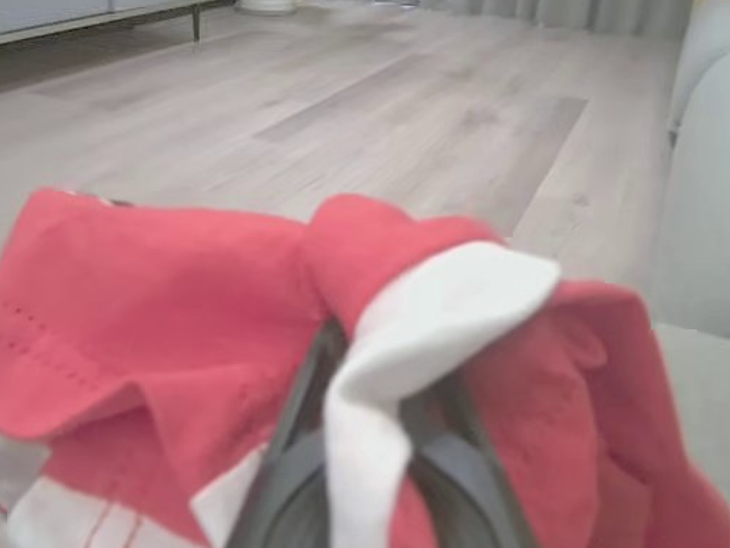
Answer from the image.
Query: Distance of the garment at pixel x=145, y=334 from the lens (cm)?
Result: About 11.5 cm
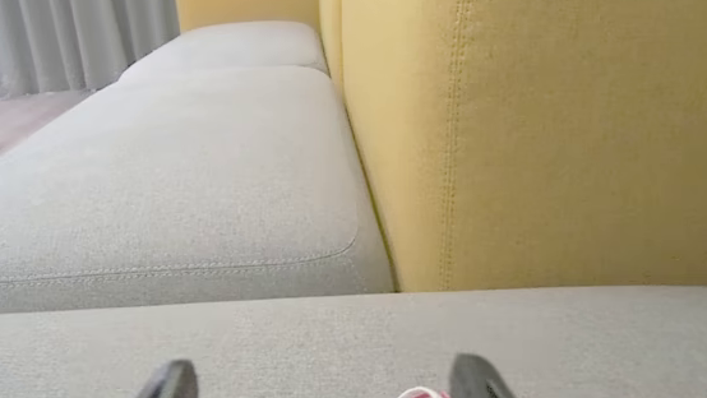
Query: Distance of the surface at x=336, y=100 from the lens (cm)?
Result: About 132.4 cm
